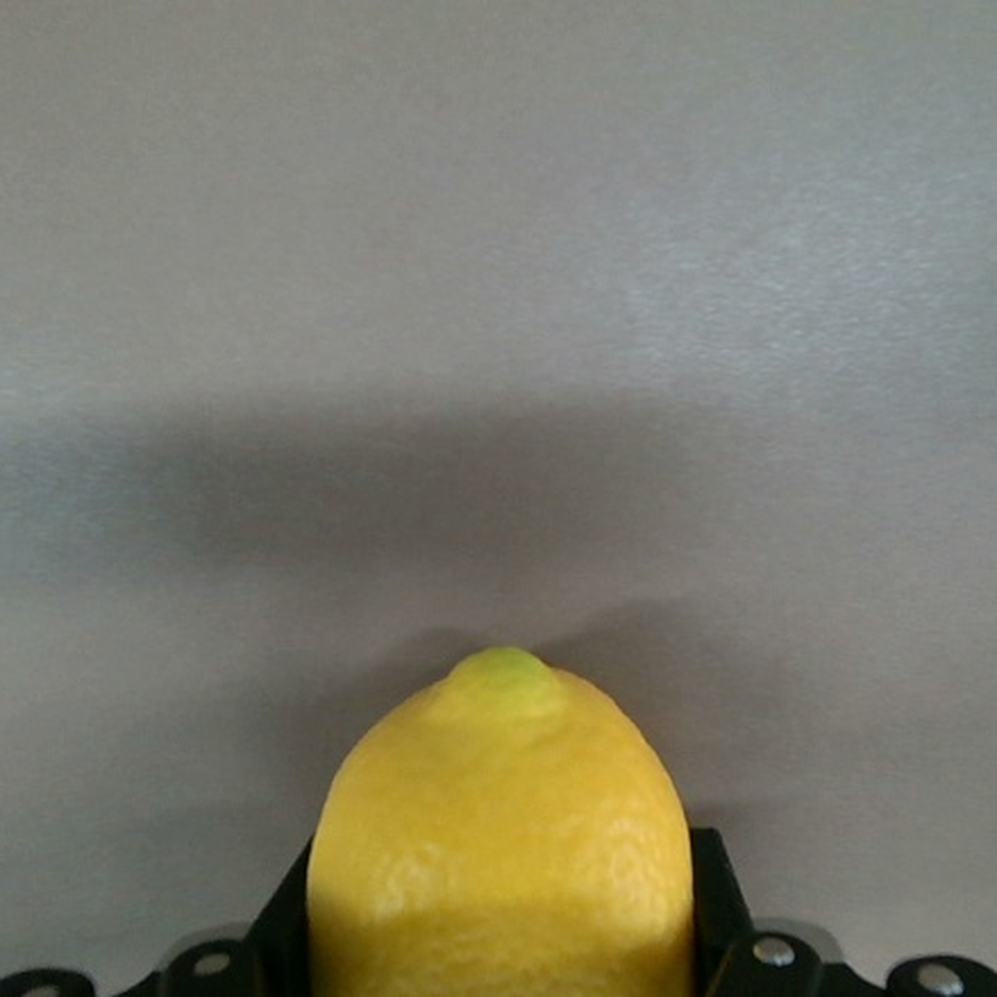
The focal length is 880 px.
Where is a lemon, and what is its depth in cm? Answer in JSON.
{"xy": [500, 884], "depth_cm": 11.2}
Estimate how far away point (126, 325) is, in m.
0.150
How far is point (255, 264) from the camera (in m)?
0.148
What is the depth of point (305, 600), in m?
0.158
